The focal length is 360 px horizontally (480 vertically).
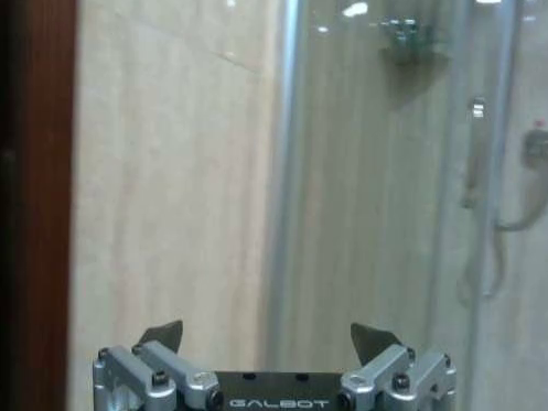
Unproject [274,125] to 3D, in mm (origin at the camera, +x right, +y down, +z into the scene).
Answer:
(-1, -157, 936)

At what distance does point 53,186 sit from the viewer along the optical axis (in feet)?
1.67

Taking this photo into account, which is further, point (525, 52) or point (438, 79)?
point (525, 52)

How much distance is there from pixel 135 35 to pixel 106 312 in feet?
1.20

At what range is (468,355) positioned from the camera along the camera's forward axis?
759 mm

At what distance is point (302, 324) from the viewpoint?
924 millimetres

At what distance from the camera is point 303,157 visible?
0.94 m

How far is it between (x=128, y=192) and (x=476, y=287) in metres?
0.70

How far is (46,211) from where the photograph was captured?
503mm

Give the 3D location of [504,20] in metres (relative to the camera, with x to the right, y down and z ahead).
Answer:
(0.448, -0.271, 0.732)

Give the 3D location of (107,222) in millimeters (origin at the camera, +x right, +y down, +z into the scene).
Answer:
(-285, 21, 596)

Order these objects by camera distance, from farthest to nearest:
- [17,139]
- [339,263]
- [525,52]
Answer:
[525,52] > [339,263] > [17,139]

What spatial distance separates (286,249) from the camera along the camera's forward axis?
94.2 cm

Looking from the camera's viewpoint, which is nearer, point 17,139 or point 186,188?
point 17,139

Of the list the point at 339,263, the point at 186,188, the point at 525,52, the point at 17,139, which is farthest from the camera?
the point at 525,52

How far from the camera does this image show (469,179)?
29.08 inches

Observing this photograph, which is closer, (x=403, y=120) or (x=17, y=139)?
(x=17, y=139)

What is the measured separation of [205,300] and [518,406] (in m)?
1.23

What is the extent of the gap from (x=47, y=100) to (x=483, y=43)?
786 mm

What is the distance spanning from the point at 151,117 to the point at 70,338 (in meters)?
0.32

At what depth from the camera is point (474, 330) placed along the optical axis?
0.76 metres

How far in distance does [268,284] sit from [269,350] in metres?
0.13

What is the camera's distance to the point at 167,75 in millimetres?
672
